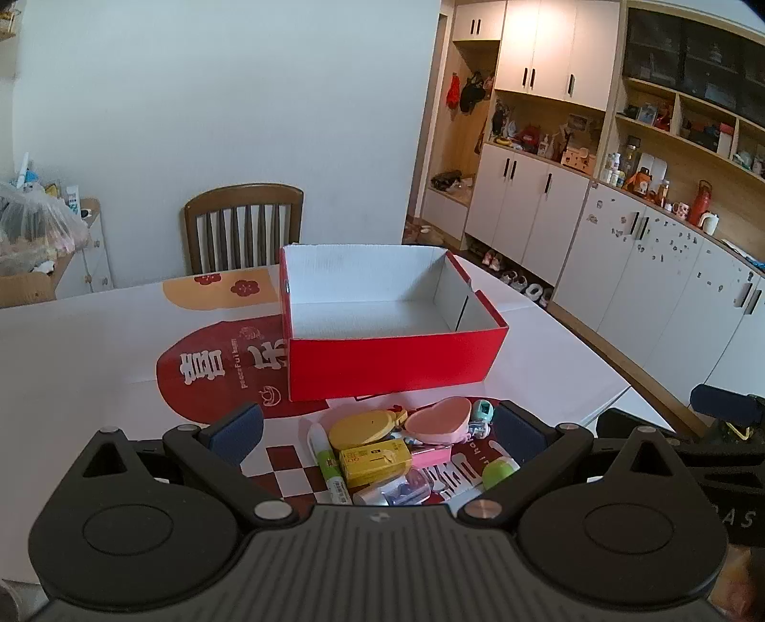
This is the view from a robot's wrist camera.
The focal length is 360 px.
Say the depth of the yellow oval case at (x=365, y=428). I need it in m. Round it. -> It's roughly 0.38 m from the lens.
How far into the scene is the yellow box at (x=365, y=465), counting from the camera in m? Round it. -> About 0.33 m from the camera.
Need to know how long the yellow oval case at (x=365, y=428) is before moving on. I need it in m. Round it. -> It comes to about 0.09 m.
